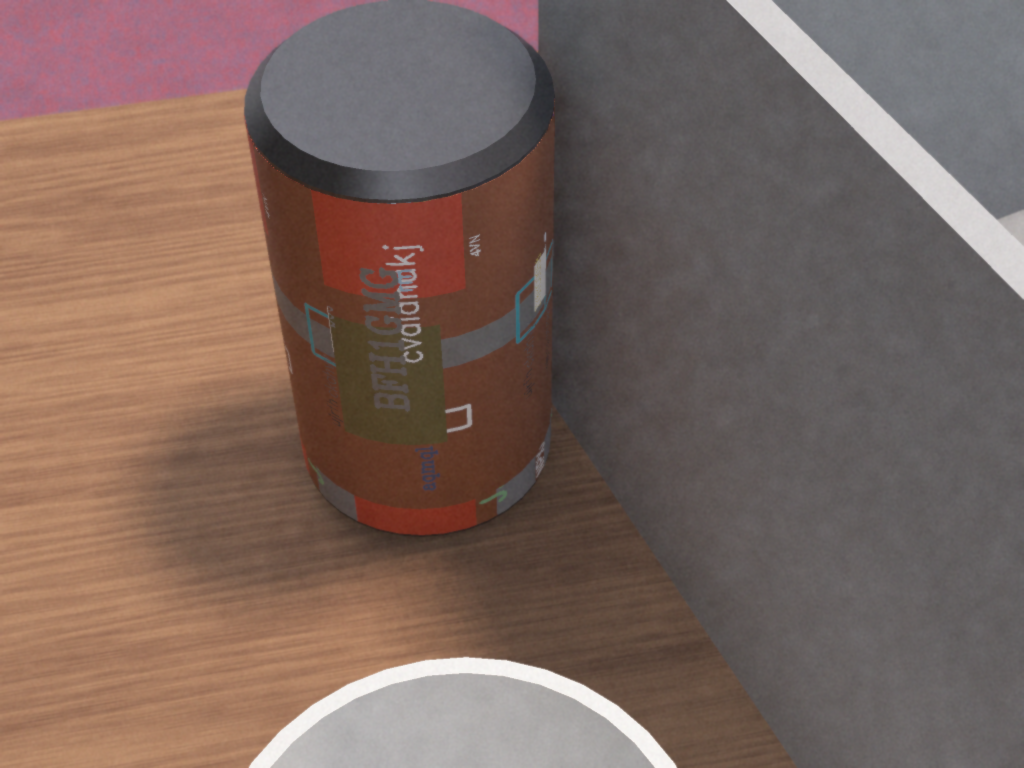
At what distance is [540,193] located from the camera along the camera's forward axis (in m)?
0.34

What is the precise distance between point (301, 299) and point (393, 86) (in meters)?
0.05

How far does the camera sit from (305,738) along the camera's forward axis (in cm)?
26.4

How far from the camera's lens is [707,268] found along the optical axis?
312mm

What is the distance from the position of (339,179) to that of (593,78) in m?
0.06

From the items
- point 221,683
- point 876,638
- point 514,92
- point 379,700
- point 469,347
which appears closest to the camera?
point 379,700

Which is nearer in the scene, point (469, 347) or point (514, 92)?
point (514, 92)

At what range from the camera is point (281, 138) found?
0.32 meters

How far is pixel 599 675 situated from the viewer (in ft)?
1.24

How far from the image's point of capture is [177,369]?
0.44m

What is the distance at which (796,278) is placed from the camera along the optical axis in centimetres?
28.0

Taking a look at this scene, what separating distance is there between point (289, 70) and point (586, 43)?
0.208ft

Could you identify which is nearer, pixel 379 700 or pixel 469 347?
pixel 379 700

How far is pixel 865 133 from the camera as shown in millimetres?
245

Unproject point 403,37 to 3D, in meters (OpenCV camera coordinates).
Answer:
(-0.024, -0.075, 0.342)

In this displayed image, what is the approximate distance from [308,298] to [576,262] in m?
0.07

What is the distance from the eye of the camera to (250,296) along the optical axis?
0.46m

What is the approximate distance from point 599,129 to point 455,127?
0.03m

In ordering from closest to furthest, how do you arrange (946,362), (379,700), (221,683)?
1. (946,362)
2. (379,700)
3. (221,683)

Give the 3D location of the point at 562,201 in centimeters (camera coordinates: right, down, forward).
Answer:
(1.2, -4.3, 37.3)

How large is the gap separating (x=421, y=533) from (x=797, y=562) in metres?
0.11

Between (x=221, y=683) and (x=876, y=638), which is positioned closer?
(x=876, y=638)

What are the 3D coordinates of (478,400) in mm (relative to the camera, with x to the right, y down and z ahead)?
(-8, 4, 365)
